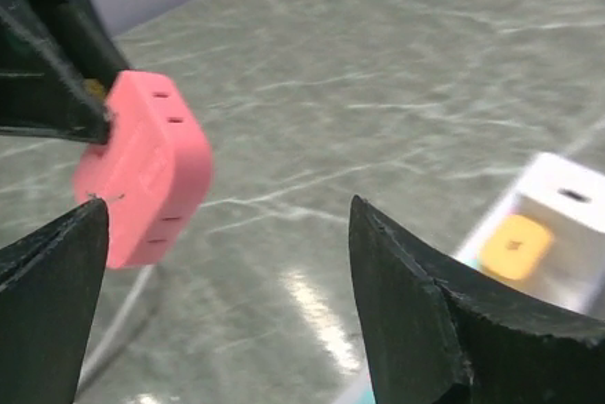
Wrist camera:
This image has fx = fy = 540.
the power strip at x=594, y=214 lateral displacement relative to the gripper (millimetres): right: 202
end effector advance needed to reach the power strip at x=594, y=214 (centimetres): 8.4
